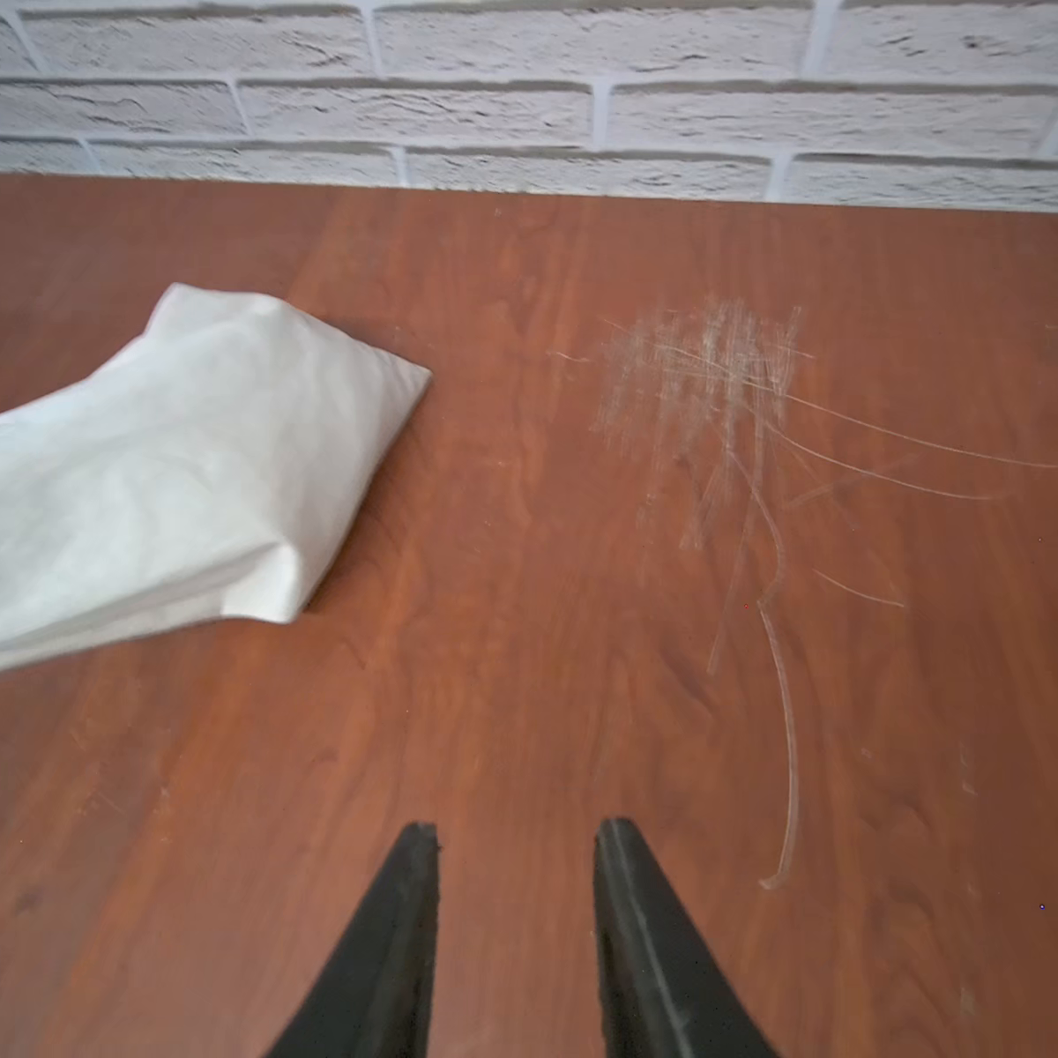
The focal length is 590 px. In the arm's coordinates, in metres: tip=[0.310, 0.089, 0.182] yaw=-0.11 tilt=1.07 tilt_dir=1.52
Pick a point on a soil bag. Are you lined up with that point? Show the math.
Soil bag: pixel (117, 495)
Spot straight below the gripper: (567, 920)
Gap right in the image: about -0.205 m
Gap up in the image: about 0.154 m
Image right, in the arm's axes = (cos(yaw), sin(yaw)) = (cos(-0.11), sin(-0.11)) = (0.994, -0.110)
Image up, in the arm's axes = (-sin(yaw), cos(yaw)) = (0.110, 0.994)
Move = gap right * image right + gap up * image up = -0.205 * (0.994, -0.110) + 0.154 * (0.110, 0.994) = (-0.187, 0.176) m
New position = tip + move = (0.310, 0.089) + (-0.187, 0.176) = (0.123, 0.265) m
Distance to move = sqrt((-0.187)^2 + 0.176^2) = 0.257 m
Lined up (within 0.02 m)? 0.257 >= 0.02, so no
